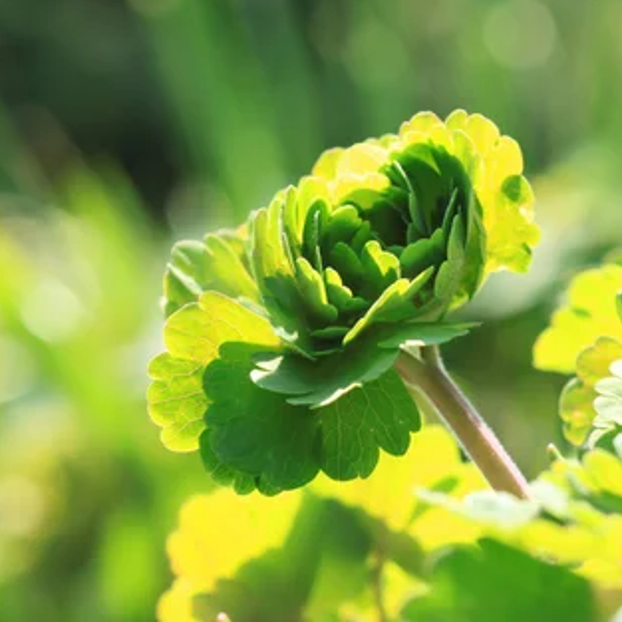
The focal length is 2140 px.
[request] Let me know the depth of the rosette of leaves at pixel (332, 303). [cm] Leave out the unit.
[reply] 24.1
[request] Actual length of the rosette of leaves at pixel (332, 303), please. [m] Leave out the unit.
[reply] 0.051
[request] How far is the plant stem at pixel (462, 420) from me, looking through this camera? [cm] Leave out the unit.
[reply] 24.7
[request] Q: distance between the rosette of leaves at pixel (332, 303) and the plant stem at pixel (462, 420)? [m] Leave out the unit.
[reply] 0.021
